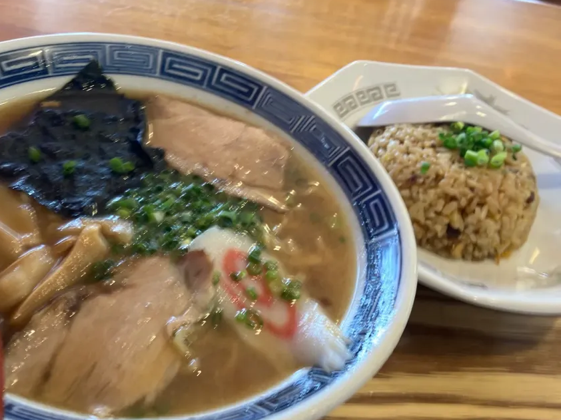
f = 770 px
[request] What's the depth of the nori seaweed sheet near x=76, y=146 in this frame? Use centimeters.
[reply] 36.4 cm
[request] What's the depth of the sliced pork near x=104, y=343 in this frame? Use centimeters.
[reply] 29.4 cm
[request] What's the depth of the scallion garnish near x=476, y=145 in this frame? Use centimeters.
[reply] 42.4 cm
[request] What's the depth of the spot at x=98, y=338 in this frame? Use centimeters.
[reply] 29.5 cm
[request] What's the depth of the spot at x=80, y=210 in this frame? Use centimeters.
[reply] 33.8 cm
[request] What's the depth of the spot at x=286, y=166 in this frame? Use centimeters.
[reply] 37.7 cm
